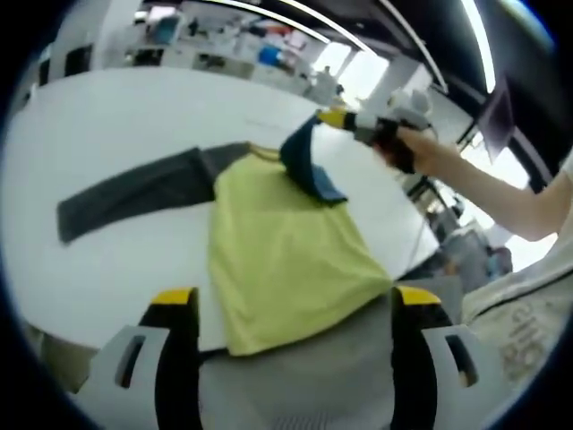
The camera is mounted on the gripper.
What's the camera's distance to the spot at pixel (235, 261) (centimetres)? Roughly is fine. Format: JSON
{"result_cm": 25}
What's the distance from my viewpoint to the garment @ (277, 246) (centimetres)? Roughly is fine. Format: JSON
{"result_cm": 30}
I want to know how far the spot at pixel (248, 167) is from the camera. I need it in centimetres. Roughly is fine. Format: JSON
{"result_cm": 40}
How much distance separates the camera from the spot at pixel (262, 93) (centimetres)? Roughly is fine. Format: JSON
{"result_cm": 83}
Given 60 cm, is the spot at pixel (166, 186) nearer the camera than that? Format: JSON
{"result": true}
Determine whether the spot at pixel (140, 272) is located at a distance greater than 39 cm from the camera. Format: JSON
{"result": false}
